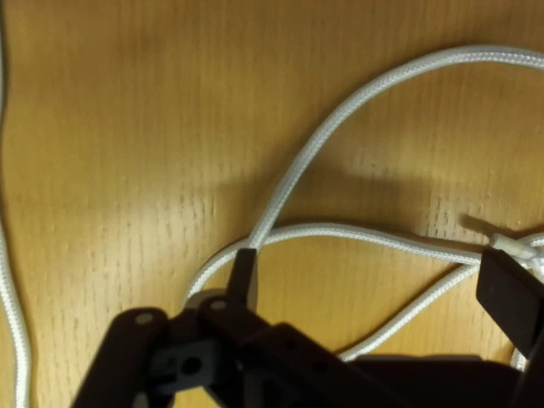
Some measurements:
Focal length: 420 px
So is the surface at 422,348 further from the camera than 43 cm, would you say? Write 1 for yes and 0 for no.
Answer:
0
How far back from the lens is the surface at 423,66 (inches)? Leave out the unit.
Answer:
7.0
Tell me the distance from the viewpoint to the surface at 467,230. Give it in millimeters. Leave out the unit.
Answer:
194
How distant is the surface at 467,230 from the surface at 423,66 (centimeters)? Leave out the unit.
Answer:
7.9
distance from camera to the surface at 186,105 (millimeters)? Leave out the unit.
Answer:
183
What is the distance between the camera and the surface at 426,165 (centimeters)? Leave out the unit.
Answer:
18.8
